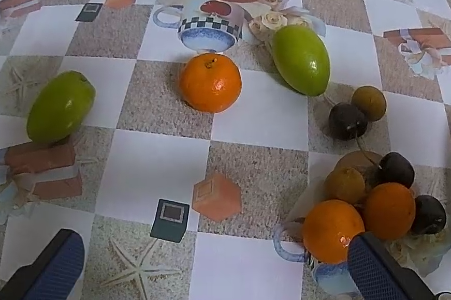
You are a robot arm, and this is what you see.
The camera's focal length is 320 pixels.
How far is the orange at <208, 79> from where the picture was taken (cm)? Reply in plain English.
The depth of the orange at <208, 79> is 19.2 cm.

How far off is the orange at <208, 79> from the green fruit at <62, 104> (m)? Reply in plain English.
The distance of the green fruit at <62, 104> from the orange at <208, 79> is about 0.095 m.

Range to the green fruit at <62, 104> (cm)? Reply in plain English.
The camera is separated from the green fruit at <62, 104> by 18.7 cm.

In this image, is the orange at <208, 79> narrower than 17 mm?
No.

